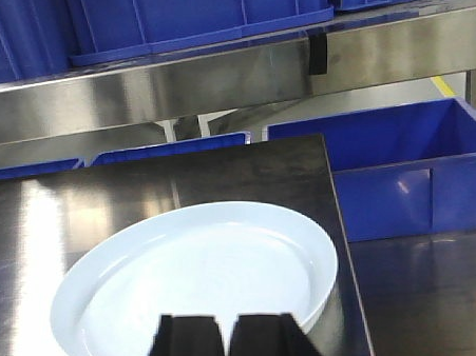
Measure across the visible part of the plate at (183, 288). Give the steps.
Actual span ≈ 18.3 cm
Edges: (52, 330), (330, 242)
Span in the image = √((330 − 52)² + (330 − 242)²) = 292 px
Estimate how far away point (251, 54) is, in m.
0.518
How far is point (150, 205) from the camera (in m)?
0.484
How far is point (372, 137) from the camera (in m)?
1.244
